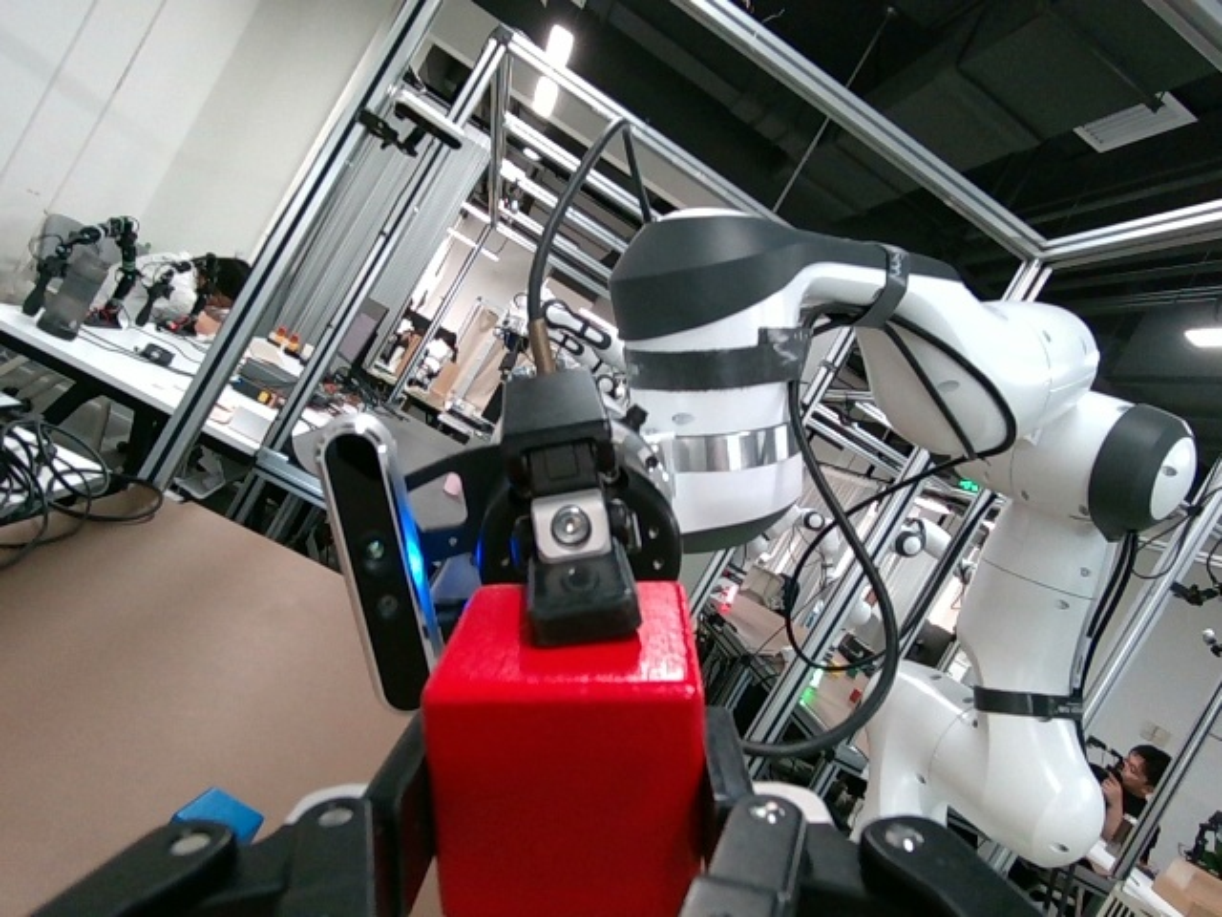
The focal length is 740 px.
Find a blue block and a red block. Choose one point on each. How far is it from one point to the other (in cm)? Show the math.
Blue block: at (214, 803), depth ~ 57.0 cm
Red block: at (566, 749), depth ~ 12.9 cm
Gap in the image plane ~ 37.0 cm
Depth gap = 57.0 - 12.9 = 44.1 cm
Straight-line distance = sqrt(gap in the image plane**2 + depth gap**2) = sqrt(37.0**2 + 44.1**2) = 57.6 cm
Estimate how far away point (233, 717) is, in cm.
76.8
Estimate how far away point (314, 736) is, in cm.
81.1
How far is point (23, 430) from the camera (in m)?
1.094
